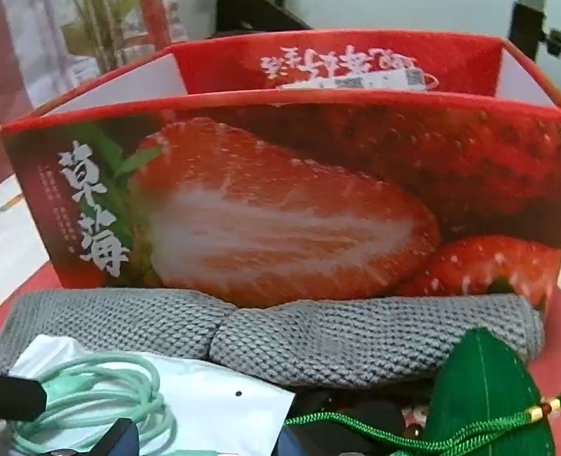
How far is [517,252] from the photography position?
187 millimetres

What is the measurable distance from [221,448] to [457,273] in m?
0.127

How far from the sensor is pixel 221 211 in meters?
0.227

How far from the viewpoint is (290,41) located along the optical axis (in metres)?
0.390

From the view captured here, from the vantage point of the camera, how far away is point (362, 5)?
3.522 ft

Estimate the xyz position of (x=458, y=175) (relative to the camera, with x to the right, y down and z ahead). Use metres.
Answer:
(0.071, -0.023, 0.180)

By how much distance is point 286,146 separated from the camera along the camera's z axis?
199mm

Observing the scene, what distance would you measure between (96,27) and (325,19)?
0.642 m

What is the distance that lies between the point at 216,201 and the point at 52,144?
0.332ft

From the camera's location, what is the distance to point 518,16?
28.19 inches

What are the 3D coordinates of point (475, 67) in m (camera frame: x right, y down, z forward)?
(0.160, -0.136, 0.348)

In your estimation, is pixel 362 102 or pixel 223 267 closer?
pixel 362 102

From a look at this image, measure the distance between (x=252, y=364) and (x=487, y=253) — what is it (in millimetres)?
116

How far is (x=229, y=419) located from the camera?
6.90 inches

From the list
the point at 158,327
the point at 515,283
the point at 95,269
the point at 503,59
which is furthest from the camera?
the point at 503,59

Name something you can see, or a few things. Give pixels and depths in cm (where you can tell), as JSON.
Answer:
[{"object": "open red strawberry box", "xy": [294, 198], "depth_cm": 21.1}, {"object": "green leaf-shaped fabric charm", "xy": [496, 407], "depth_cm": 13.8}, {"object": "clear bag", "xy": [231, 407]}, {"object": "coiled mint-green cable", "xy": [98, 394]}, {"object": "folded grey knitted cloth", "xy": [294, 337], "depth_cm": 20.8}]

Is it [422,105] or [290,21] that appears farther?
[290,21]

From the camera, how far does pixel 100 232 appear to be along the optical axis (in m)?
0.263
